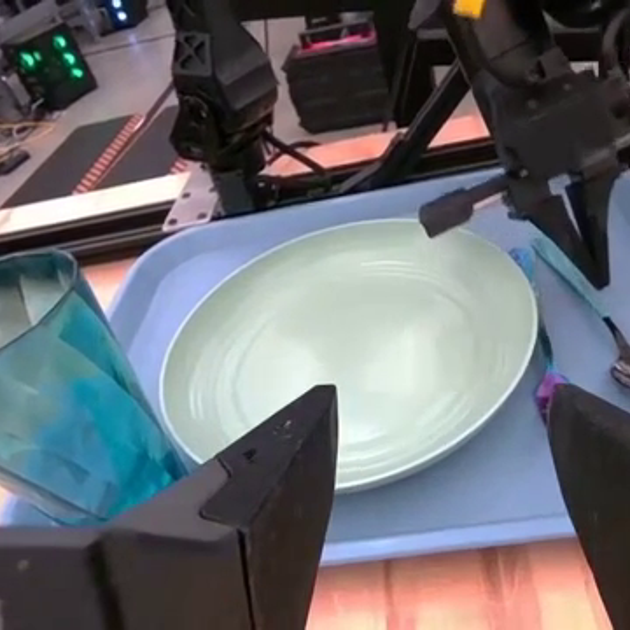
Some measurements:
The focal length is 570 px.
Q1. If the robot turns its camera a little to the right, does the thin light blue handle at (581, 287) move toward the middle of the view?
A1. yes

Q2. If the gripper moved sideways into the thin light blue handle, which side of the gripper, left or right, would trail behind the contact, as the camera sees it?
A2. left

